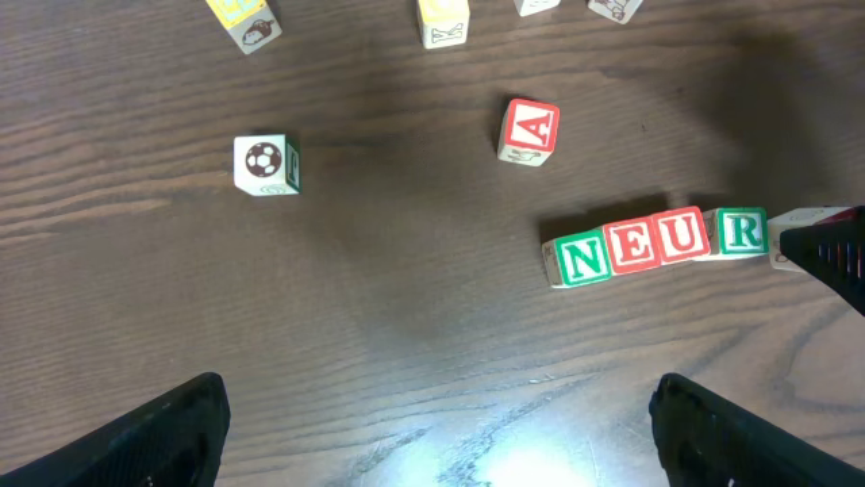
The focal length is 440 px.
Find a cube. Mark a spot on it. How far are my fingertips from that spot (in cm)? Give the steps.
Where the fingertips would meet: pixel (431, 401), depth ≈ 9.5 cm
Cube: pixel (530, 126), depth ≈ 26.0 cm
Forward = object depth − fingertip depth = 26.0 − 9.5 = 16.5 cm
Right of the fingertips ≈ 5.7 cm
Down from the fingertips ≈ -10.4 cm
Total distance = √(forward² + right² + down²) = √(16.5² + 5.7² + (-10.4)²) = 20.3 cm
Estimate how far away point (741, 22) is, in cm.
30.3
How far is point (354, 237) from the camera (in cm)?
28.1
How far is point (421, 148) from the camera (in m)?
0.288
